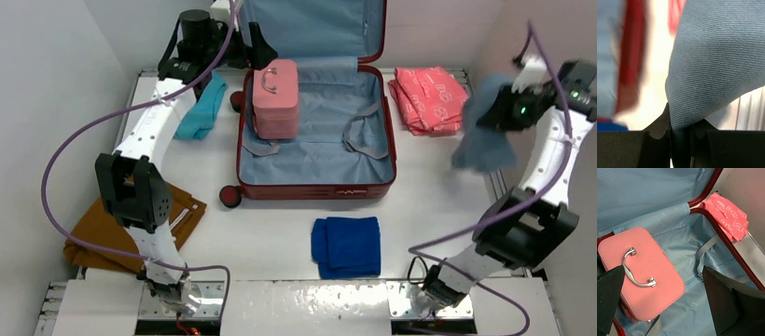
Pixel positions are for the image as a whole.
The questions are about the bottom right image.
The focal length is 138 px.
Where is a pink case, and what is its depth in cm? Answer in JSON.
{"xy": [640, 277], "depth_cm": 27.9}
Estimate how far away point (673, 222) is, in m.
0.46
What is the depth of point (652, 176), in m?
0.30
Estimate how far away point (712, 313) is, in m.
0.12
